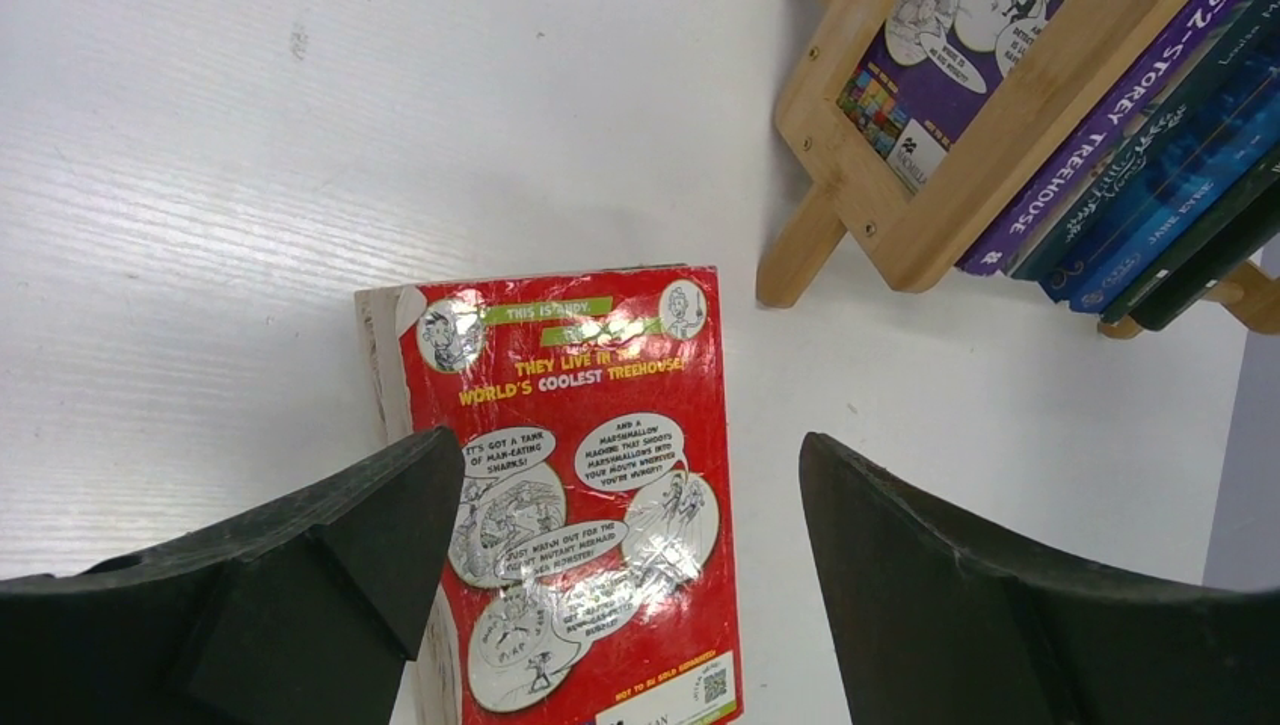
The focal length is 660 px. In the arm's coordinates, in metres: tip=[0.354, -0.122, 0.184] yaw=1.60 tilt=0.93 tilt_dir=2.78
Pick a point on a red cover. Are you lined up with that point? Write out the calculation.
Red cover: pixel (562, 366)
Spot straight below the gripper: (531, 406)
Error right in the image ≈ 0.011 m
Error up in the image ≈ 0.013 m
Image right, in the arm's axes = (cos(yaw), sin(yaw)) = (cos(1.60), sin(1.60)) = (-0.029, 1.000)
Image up, in the arm's axes = (-sin(yaw), cos(yaw)) = (-1.000, -0.029)
Move = error right × image right + error up × image up = 0.011 × (-0.029, 1.000) + 0.013 × (-1.000, -0.029) = (-0.013, 0.011) m
Target = tip + move = (0.354, -0.122) + (-0.013, 0.011) = (0.341, -0.111) m
Distance to move = √((-0.013)² + 0.011²) = 0.017 m
Lined up (within 0.02 m)? 0.017 < 0.02, so yes
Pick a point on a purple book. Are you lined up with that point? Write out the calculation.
Purple book: pixel (1099, 132)
Spot straight below the gripper: (531, 406)
Error right in the image ≈ 0.195 m
Error up in the image ≈ 0.098 m
Image right, in the arm's axes = (cos(yaw), sin(yaw)) = (cos(1.60), sin(1.60)) = (-0.029, 1.000)
Image up, in the arm's axes = (-sin(yaw), cos(yaw)) = (-1.000, -0.029)
Move = error right × image right + error up × image up = 0.195 × (-0.029, 1.000) + 0.098 × (-1.000, -0.029) = (-0.104, 0.192) m
Target = tip + move = (0.354, -0.122) + (-0.104, 0.192) = (0.250, 0.070) m
Distance to move = √((-0.104)² + 0.192²) = 0.218 m
Lined up (within 0.02 m)? 0.218 ≥ 0.02, so no
